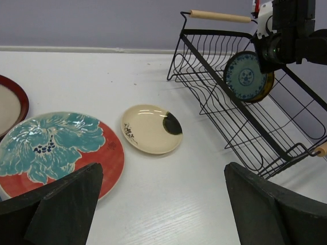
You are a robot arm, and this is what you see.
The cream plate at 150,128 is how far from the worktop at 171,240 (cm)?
About 25.9 centimeters.
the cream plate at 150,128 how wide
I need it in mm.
About 152 millimeters.
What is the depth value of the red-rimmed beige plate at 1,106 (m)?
About 0.438 meters.
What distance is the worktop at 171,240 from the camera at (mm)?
About 403 millimeters.
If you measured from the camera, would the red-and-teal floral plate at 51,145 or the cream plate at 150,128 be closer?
The red-and-teal floral plate.
